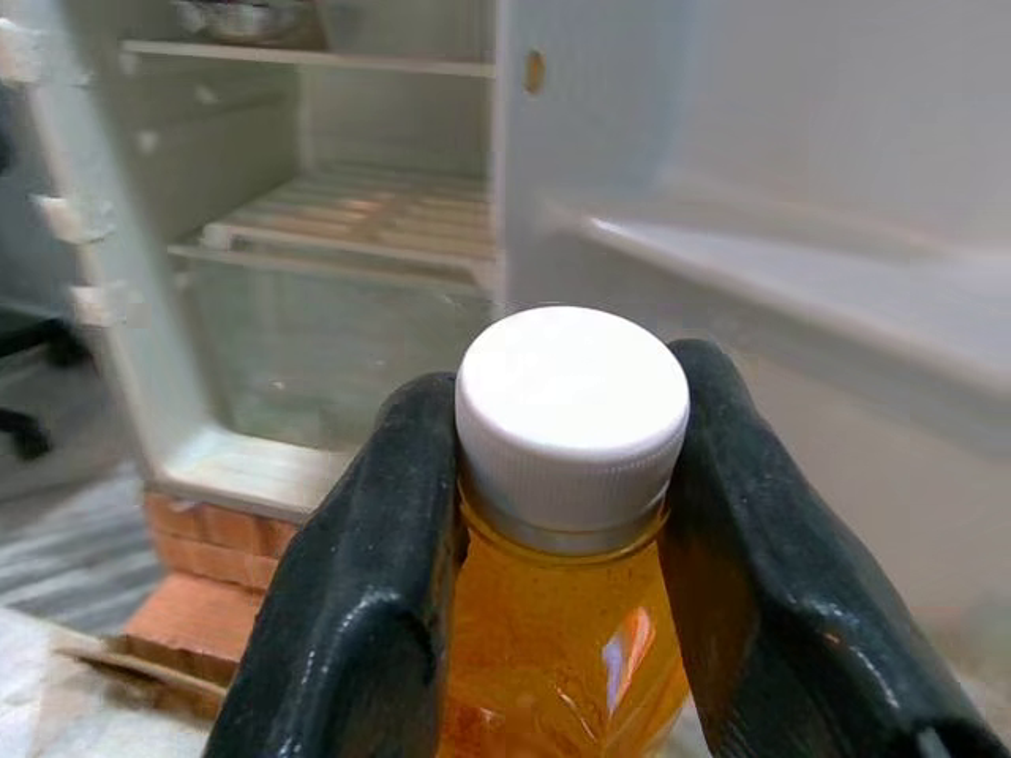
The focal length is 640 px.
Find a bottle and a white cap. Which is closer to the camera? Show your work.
Bottle: pixel (566, 667), depth ≈ 9.4 cm
White cap: pixel (571, 395), depth ≈ 7.3 cm
Compare the depths: 7.3 < 9.4
Closer: white cap
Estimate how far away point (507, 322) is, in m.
0.085
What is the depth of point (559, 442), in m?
0.067
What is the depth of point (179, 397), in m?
0.679
